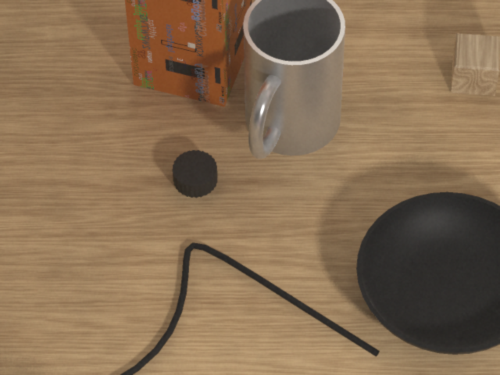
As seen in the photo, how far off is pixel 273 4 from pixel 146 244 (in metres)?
0.186

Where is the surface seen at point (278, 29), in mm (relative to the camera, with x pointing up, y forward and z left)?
(110, 1260, -20)

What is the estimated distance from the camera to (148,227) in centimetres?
124.2

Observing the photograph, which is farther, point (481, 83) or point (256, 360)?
point (481, 83)

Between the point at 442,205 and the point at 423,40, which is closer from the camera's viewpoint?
the point at 442,205

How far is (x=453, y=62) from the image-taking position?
1302mm

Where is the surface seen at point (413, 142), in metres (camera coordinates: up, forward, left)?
(0.032, 1.281, -0.116)

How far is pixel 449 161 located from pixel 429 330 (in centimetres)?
14.2

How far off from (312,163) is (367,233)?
91 mm

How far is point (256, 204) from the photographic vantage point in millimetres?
1252

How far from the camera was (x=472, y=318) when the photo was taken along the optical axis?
1.193 m

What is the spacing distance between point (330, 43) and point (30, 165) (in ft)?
0.749

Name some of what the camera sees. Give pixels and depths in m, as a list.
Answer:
- mug [288, 88]: 1.213 m
- cap [194, 173]: 1.251 m

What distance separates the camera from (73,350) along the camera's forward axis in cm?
118.8

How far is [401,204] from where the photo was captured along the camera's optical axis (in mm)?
1214

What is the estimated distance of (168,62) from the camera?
4.190 ft

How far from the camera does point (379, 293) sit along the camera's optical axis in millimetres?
1196
